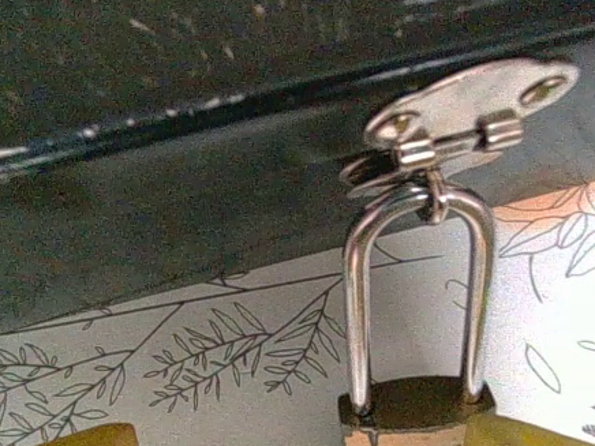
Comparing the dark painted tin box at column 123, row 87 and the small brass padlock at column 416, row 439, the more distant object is the small brass padlock.
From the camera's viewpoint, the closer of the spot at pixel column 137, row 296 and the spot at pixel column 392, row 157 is the spot at pixel column 392, row 157.
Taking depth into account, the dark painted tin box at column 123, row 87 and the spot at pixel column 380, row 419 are 0.08 m apart.
